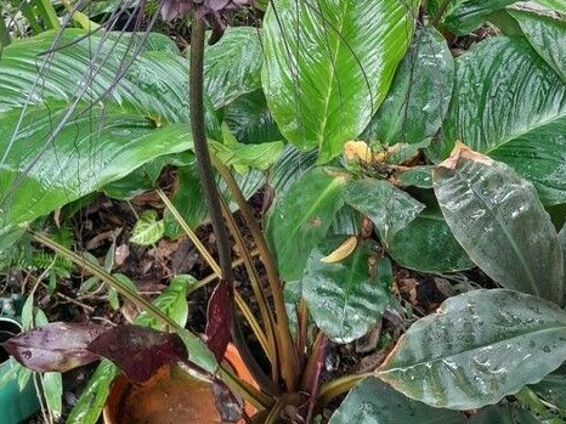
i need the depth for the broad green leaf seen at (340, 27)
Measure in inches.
67.7 inches.

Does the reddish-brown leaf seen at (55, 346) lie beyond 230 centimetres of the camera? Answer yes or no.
No.

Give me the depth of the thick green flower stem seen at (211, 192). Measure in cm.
136.3 centimetres.

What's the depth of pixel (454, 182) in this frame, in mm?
1452 millimetres.

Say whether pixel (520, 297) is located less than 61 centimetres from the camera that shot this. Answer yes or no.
No.

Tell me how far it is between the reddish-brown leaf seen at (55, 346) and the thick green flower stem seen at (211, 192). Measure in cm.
35.5 centimetres.

